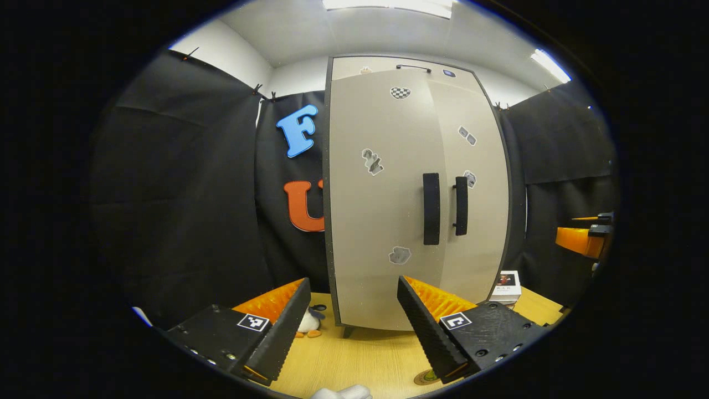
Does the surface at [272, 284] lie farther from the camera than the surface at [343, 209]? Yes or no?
Yes.
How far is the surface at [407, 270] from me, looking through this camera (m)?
From where the picture was taken, the surface at [407, 270] is about 0.360 m away.
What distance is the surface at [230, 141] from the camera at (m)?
The depth of the surface at [230, 141] is 0.716 m.
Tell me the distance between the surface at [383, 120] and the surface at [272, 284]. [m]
The surface at [383, 120] and the surface at [272, 284] sit about 1.239 m from each other.
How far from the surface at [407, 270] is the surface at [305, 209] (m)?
distance from the surface at [305, 209] to the surface at [407, 270] is roughly 0.782 m
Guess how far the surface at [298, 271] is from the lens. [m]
The scene depth at the surface at [298, 271] is 1.036 m.
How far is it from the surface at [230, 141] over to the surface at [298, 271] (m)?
The 3D distance between the surface at [230, 141] and the surface at [298, 271] comes to 0.982 m.
